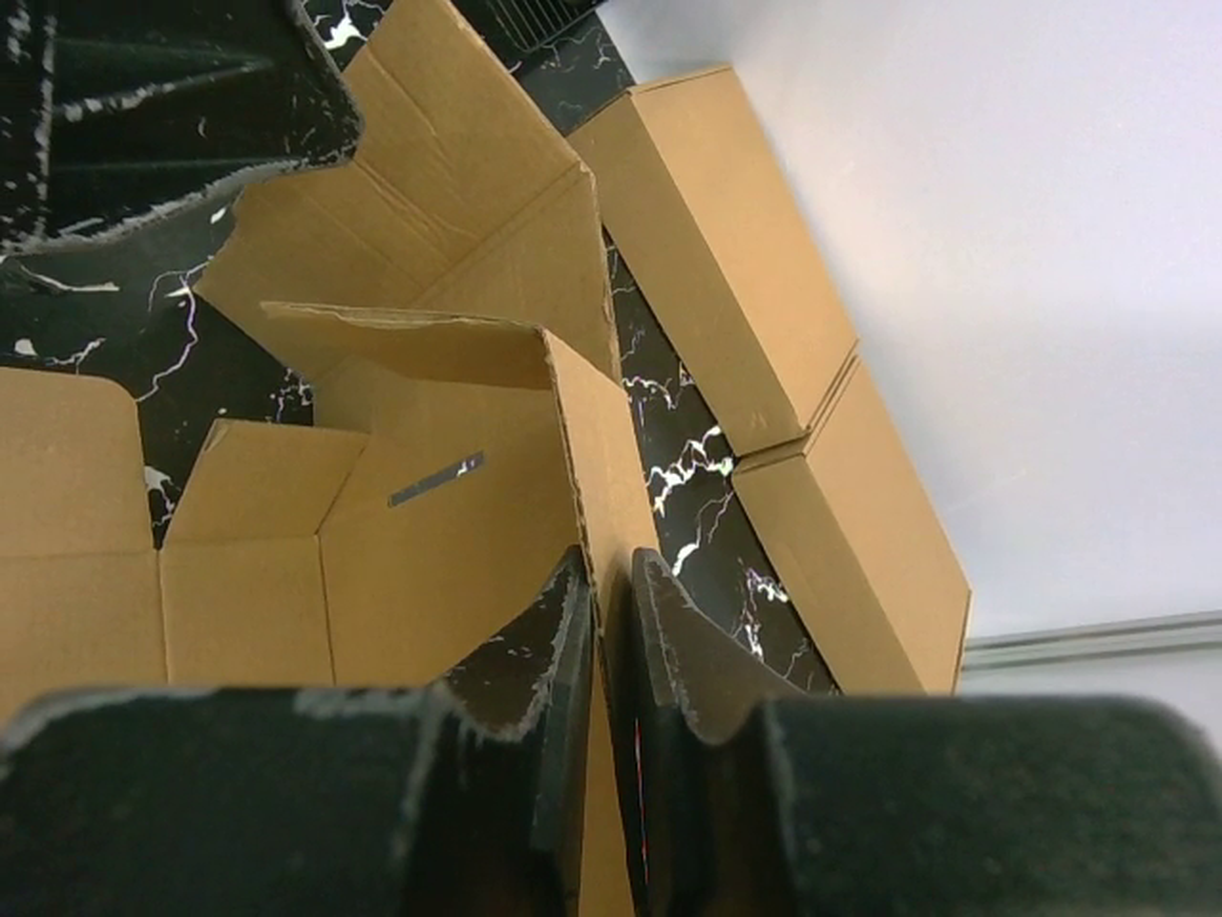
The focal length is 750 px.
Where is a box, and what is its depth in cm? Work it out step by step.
Pixel: (701, 218)
Edges: (642, 86), (803, 435)
Size in the image = sqrt((803 - 642)^2 + (435 - 86)^2) = 384 px
Real size: about 25.7 cm
Depth = focal length * real size / size in the image = 750 * 25.7 / 384 = 50.2 cm
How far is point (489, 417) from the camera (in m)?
0.23
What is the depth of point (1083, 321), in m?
0.60
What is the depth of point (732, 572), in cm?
52.4
